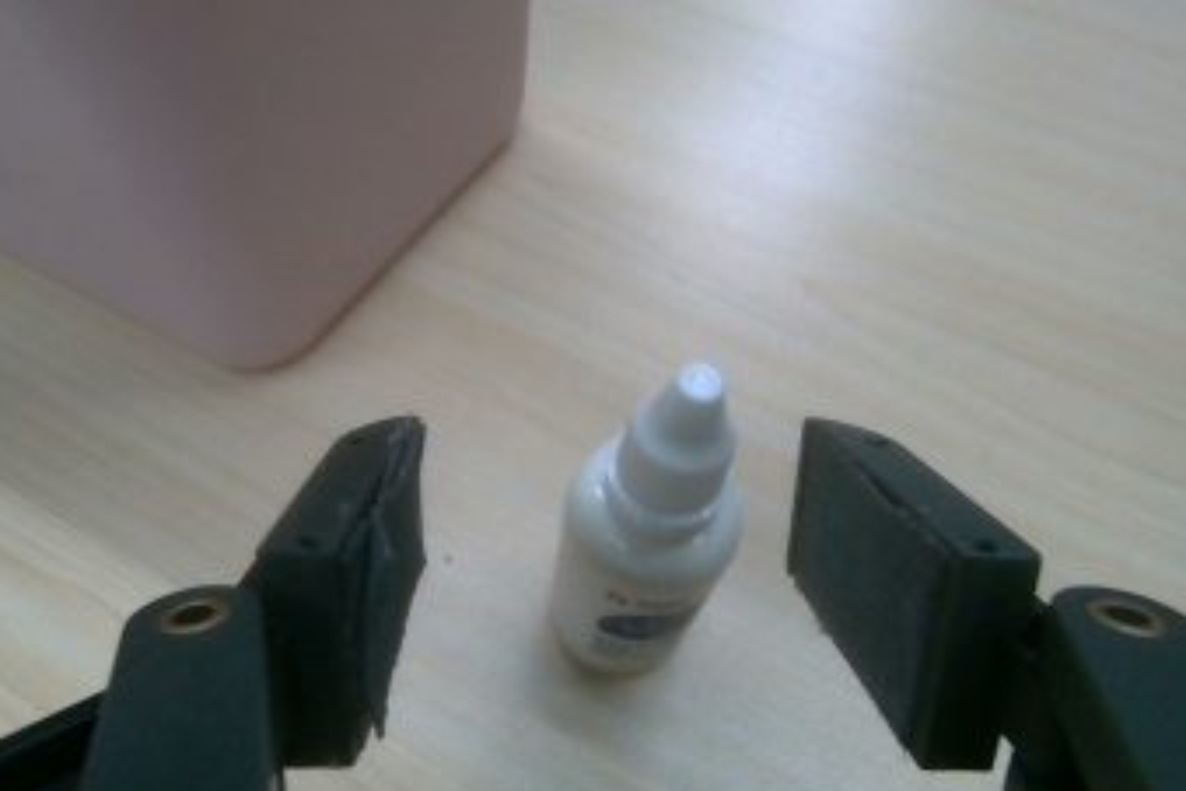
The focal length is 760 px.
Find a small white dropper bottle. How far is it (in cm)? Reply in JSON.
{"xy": [645, 526], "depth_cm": 11.6}
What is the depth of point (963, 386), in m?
0.216
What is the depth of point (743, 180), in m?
0.260
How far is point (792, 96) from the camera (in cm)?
28.9
